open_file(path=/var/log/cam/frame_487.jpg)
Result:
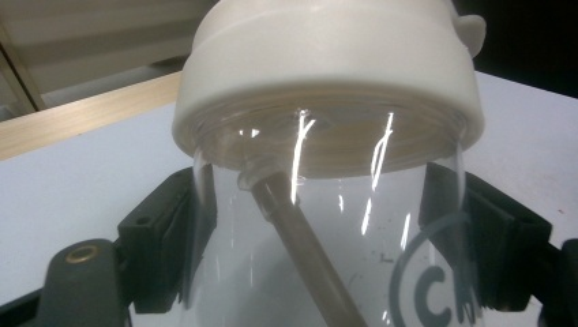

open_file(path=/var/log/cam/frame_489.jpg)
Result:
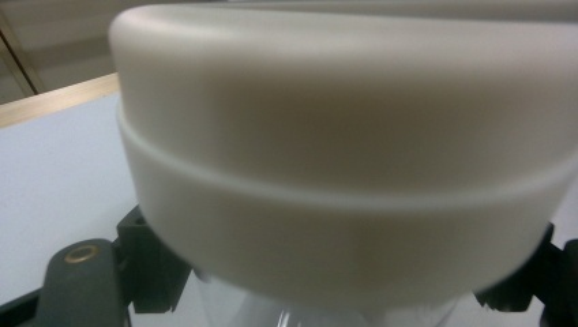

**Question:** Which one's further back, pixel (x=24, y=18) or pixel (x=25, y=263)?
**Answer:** Pixel (x=24, y=18)

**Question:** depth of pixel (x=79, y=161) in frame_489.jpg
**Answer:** 20.1 cm

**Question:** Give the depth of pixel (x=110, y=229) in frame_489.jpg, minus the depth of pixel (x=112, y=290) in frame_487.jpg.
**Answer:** 10.6 cm

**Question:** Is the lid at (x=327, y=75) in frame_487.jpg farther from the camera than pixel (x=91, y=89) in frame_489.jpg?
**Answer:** No

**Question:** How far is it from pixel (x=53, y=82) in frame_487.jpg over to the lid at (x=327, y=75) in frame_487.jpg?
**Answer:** 144.1 cm

